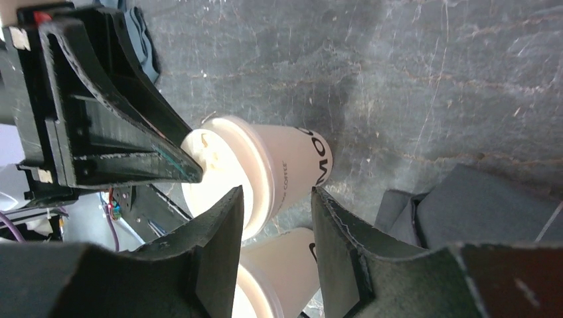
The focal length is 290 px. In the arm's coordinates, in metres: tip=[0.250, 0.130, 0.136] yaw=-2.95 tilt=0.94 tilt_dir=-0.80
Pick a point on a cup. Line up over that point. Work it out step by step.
Cup: pixel (270, 158)
Spot straight below the gripper: (367, 161)
Gap right in the image ≈ -0.025 m
Gap up in the image ≈ 0.012 m
Image right, in the arm's axes = (cos(yaw), sin(yaw)) = (cos(-2.95), sin(-2.95)) = (-0.982, -0.190)
Image up, in the arm's axes = (-sin(yaw), cos(yaw)) = (0.190, -0.982)
Move = gap right * image right + gap up * image up = -0.025 * (-0.982, -0.190) + 0.012 * (0.190, -0.982) = (0.027, -0.007) m
Target = tip + move = (0.250, 0.130) + (0.027, -0.007) = (0.277, 0.123) m
Distance to move = sqrt(0.027^2 + (-0.007)^2) = 0.028 m
Already lined up (within 0.02 m)? 0.028 >= 0.02, so no
